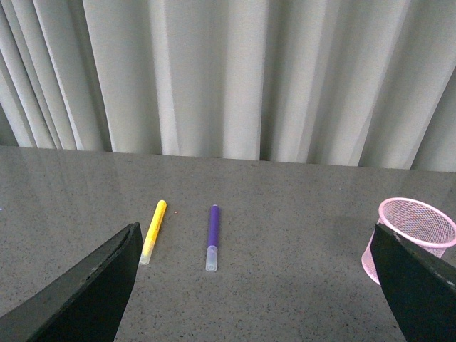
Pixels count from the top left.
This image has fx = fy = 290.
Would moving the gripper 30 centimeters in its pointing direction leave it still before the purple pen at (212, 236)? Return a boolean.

false

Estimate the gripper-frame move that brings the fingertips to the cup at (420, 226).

right 25.6 centimeters; down 18.5 centimeters; forward 22.3 centimeters

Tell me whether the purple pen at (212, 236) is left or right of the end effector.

left

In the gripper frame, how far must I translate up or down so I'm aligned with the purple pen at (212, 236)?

down 23.2 centimeters

